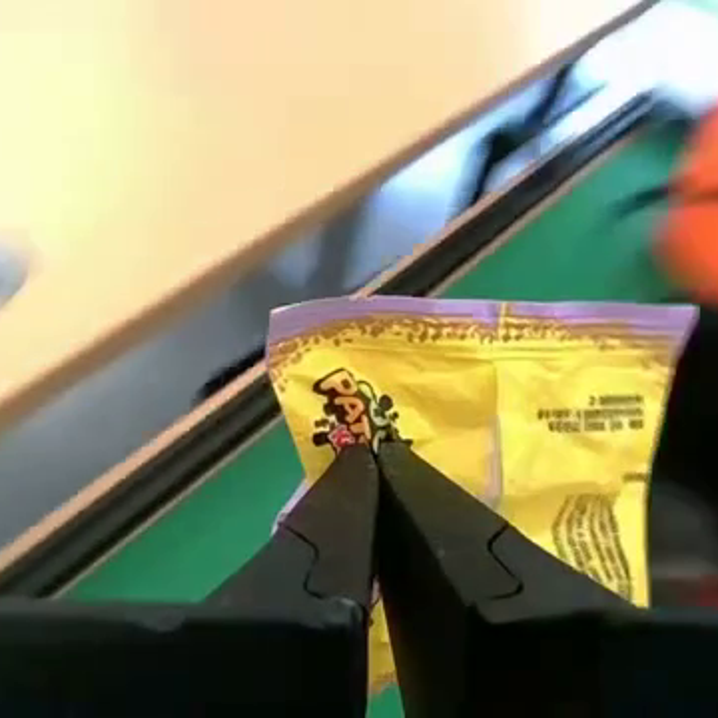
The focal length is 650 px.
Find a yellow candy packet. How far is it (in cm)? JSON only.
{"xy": [517, 387], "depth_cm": 12.6}
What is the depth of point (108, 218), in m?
0.451
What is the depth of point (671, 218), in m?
0.490
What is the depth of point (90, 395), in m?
0.398
